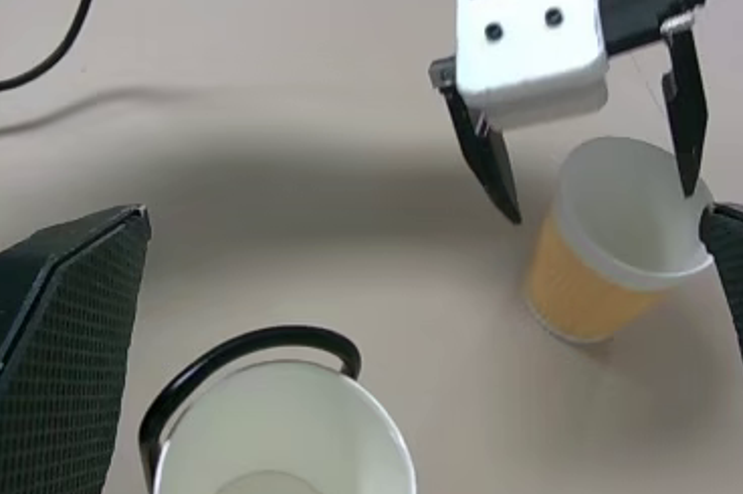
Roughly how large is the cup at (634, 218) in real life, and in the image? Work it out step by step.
Actual size ≈ 9.6 cm
Edge pixels: (595, 340), (657, 148)
Size in pixels = √((657 - 595)² + (340 - 148)²) = 202 px
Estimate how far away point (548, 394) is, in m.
0.365
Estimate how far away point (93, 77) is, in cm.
44.2
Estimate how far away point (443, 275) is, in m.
0.395
